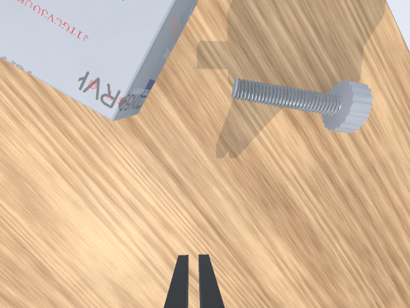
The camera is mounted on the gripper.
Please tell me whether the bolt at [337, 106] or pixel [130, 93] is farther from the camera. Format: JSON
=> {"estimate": "bolt at [337, 106]"}
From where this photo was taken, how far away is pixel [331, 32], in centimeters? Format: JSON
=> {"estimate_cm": 14.3}
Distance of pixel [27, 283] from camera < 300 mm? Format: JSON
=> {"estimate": true}
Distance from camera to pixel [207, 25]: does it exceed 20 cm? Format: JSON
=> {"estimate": false}
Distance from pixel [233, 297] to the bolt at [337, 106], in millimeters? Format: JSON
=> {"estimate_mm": 155}
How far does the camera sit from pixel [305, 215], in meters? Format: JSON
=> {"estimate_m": 0.170}
